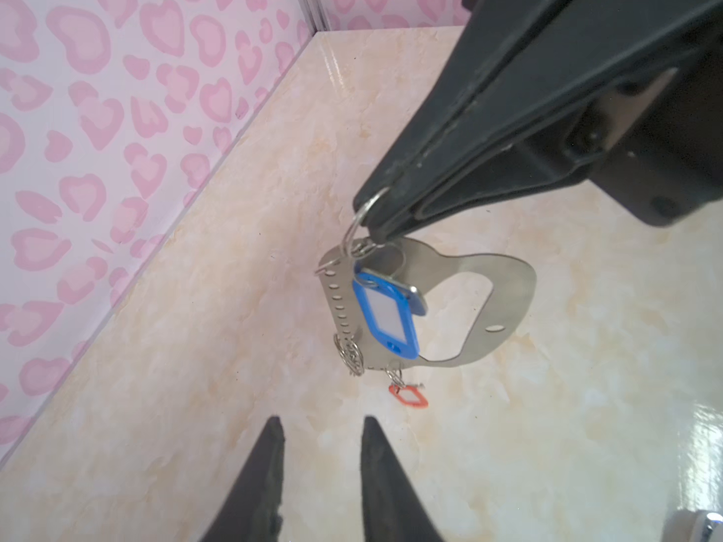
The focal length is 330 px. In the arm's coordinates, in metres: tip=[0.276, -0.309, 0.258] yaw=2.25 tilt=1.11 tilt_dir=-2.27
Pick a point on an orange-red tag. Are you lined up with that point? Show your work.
Orange-red tag: at (409, 397)
Going straight down, the gripper lands at: (419, 472)
Offset right in the picture ≈ 0.001 m
Offset up in the picture ≈ 0.056 m
Picture right, in the arm's axes = (cos(yaw), sin(yaw)) = (cos(2.25), sin(2.25)) = (-0.628, 0.778)
Picture up, in the arm's axes = (-sin(yaw), cos(yaw)) = (-0.778, -0.628)
Move = offset right × picture right + offset up × picture up = 0.001 × (-0.628, 0.778) + 0.056 × (-0.778, -0.628) = (-0.044, -0.034) m
Goal = tip + move = (0.276, -0.309) + (-0.044, -0.034) = (0.232, -0.343) m
Length of the move = √((-0.044)² + (-0.034)²) = 0.056 m
Lined up (within 0.02 m)? 0.056 ≥ 0.02, so no
